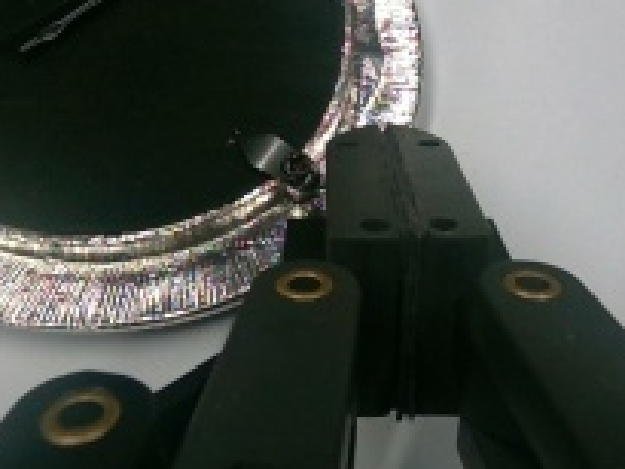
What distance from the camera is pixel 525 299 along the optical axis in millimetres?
70

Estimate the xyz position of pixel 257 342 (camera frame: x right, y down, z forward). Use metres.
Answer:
(-0.005, 0.011, 0.066)

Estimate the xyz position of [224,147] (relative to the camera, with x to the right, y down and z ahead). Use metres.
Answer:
(-0.014, -0.014, 0.107)

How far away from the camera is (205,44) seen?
11.7cm

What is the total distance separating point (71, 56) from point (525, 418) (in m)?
0.10

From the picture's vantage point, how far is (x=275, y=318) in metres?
0.07

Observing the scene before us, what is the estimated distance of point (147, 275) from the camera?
109mm

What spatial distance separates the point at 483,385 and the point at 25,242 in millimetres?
79

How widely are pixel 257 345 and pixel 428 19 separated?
0.297 feet

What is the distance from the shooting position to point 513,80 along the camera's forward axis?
12.4 centimetres

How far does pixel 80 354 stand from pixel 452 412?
6.0 centimetres

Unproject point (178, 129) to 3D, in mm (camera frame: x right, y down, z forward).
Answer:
(-22, -17, 109)

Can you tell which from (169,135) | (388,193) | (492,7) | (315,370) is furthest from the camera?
(492,7)

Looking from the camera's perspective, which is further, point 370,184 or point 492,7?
point 492,7

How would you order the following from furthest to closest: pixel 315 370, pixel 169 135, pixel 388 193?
pixel 169 135 → pixel 388 193 → pixel 315 370

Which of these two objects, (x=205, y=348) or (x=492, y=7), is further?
(x=492, y=7)

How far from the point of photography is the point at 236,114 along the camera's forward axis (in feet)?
0.36

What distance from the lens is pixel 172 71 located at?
11.4 centimetres

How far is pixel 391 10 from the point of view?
0.421ft

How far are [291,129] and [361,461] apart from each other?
53 mm

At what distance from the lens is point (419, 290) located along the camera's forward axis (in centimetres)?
7.8

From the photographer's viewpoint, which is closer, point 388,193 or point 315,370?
point 315,370

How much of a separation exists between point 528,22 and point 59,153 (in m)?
0.09
